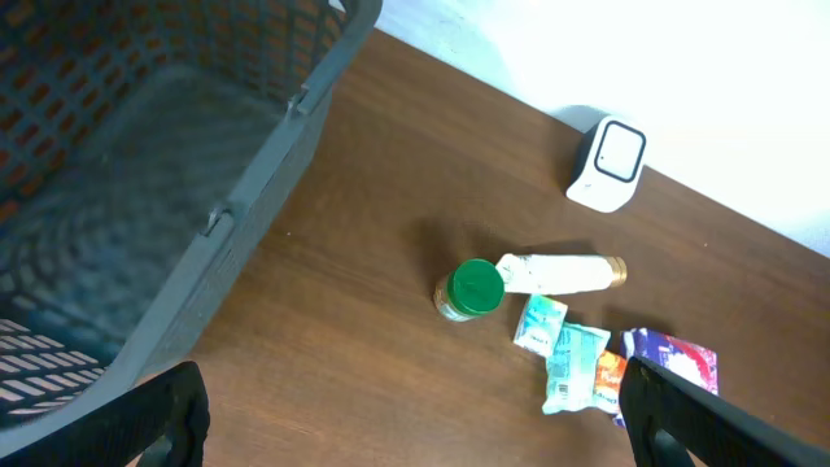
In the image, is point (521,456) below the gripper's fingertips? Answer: Yes.
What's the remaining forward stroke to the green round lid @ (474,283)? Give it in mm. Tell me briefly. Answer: 358 millimeters forward.
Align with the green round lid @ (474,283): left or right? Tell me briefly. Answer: Right, I think.
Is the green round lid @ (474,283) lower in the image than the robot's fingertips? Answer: No.
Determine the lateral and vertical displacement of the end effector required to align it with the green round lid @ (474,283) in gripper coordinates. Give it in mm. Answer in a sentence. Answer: It's 68 millimeters right and 202 millimeters down.
